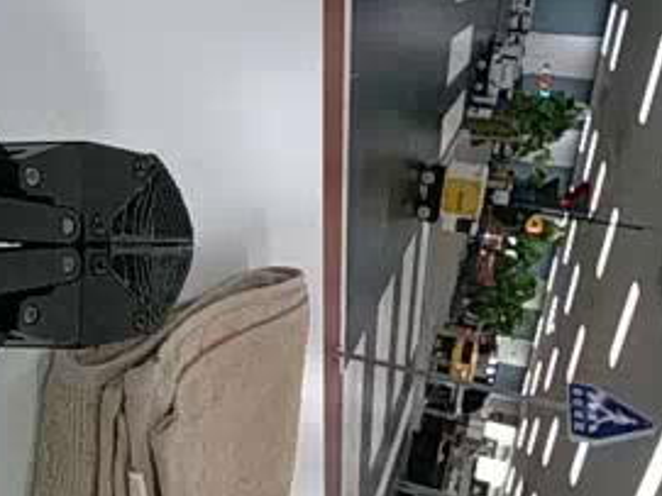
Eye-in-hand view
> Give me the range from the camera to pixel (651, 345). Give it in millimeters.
Estimated at 5312 mm.
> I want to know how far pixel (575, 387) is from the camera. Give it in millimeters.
I'd estimate 3286 mm.
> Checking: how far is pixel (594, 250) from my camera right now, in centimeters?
898.3 cm or so.
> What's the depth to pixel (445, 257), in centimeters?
About 865.8 cm from the camera.
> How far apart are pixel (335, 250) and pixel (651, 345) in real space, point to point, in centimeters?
Estimated: 397.6 cm.
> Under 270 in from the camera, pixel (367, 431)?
yep
